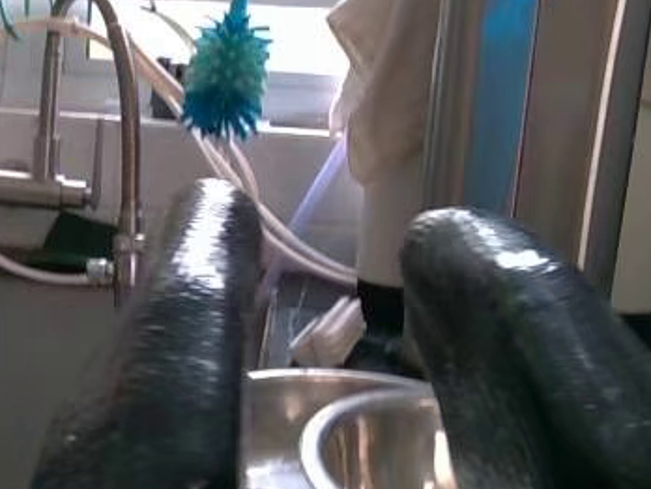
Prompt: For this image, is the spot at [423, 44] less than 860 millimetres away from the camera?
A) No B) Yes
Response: B

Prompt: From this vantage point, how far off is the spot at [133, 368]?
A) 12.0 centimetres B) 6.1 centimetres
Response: B

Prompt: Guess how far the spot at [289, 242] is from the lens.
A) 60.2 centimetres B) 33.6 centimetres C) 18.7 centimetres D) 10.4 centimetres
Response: A

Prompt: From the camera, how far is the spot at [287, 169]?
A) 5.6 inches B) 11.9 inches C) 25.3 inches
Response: C

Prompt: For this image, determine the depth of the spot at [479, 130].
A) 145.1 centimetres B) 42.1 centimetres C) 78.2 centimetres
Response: B

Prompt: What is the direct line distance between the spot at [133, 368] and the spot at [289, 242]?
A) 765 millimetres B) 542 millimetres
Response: B

